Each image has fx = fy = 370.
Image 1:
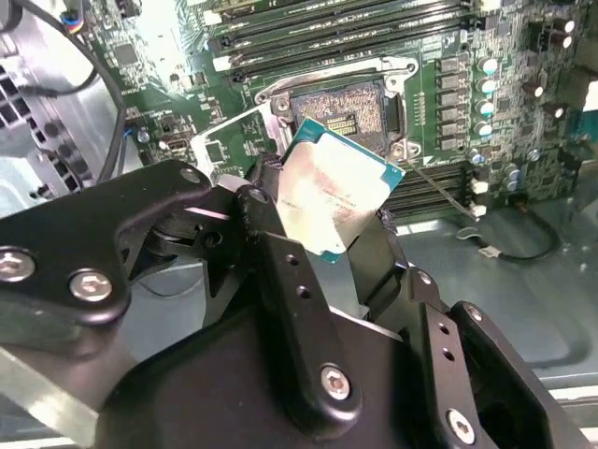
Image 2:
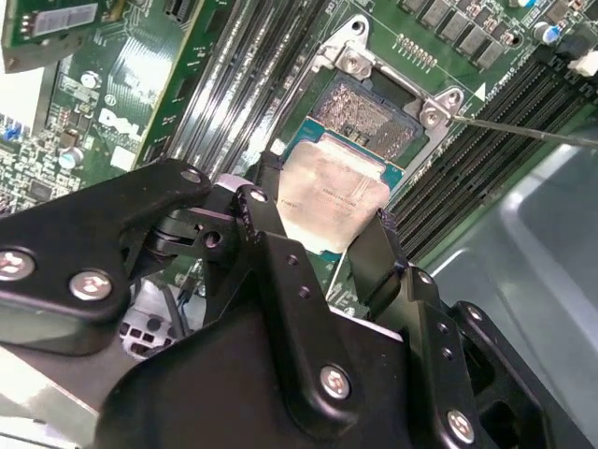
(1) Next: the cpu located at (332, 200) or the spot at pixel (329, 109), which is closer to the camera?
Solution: The cpu located at (332, 200), I think.
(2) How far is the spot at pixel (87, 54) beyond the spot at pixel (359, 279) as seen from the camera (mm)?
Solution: Approximately 25mm.
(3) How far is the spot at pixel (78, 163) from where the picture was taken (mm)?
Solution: About 196mm.
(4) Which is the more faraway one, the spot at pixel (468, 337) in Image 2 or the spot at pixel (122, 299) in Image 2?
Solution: The spot at pixel (468, 337) in Image 2, it's more distant.
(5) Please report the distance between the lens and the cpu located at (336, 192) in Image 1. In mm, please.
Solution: I'd estimate 143mm.
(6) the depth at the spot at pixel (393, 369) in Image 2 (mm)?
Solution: 81mm or so.
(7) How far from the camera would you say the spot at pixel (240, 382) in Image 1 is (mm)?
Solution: About 62mm.
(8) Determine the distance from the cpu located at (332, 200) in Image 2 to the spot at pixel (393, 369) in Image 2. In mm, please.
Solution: 76mm
